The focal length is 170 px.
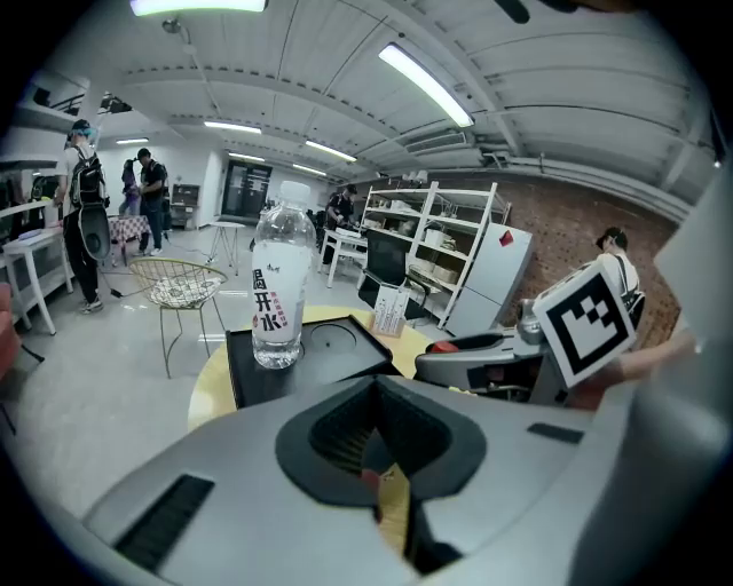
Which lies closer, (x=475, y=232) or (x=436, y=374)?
(x=436, y=374)

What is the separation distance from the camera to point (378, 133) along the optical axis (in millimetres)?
2424

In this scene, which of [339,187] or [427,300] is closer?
[427,300]

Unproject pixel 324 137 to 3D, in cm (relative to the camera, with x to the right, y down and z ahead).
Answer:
(-106.3, -369.0, 325.6)

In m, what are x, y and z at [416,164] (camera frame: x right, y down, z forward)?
(1.093, -2.975, 3.414)

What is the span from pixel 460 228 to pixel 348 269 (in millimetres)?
2332

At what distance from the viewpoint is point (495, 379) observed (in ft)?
0.396

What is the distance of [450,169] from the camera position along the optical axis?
2.619 m

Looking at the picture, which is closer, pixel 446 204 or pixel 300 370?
pixel 300 370

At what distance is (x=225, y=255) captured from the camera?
2495 mm

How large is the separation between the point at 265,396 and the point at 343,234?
2.659 metres

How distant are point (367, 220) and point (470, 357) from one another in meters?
4.064

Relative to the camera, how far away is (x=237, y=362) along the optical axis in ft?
0.630

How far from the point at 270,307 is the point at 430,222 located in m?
2.918

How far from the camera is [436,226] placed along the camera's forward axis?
288.5 centimetres

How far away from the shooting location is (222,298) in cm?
154.7

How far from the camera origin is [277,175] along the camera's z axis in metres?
4.946
